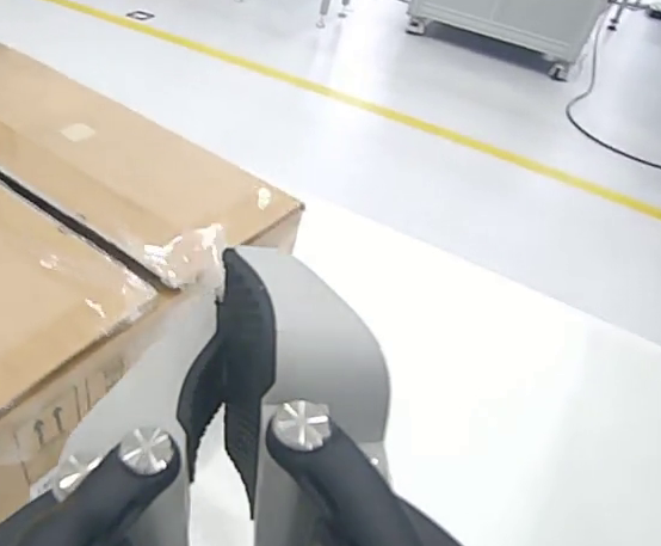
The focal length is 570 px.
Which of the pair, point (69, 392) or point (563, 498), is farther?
point (563, 498)

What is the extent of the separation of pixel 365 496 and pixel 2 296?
0.751 ft

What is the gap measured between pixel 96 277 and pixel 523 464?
1.147ft

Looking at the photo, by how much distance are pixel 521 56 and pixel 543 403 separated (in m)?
3.24

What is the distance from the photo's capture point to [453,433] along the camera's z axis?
457mm

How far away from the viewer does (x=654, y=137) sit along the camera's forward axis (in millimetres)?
2810

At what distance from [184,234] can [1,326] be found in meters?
0.11

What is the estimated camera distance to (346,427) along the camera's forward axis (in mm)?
98

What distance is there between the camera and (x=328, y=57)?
2750mm

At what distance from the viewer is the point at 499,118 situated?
2612 mm

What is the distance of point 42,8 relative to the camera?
2.52 m

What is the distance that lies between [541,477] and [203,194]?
0.33m

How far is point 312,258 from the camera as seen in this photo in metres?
0.58

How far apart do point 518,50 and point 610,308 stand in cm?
216.1

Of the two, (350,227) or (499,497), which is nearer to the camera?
(499,497)

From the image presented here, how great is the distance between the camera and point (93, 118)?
0.38 metres

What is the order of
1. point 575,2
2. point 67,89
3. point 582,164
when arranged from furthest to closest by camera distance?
point 575,2 > point 582,164 > point 67,89

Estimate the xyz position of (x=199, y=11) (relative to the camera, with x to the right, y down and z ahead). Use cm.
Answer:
(-69.0, -133.0, 289.3)

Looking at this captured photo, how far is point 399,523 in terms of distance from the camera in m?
0.07

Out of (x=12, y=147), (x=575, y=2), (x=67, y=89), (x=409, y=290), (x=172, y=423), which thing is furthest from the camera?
(x=575, y=2)

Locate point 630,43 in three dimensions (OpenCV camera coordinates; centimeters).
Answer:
(189.1, -146.1, 398.3)

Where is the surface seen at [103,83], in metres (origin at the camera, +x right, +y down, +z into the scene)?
(-0.879, -0.720, 2.090)

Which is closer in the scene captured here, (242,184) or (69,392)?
(69,392)
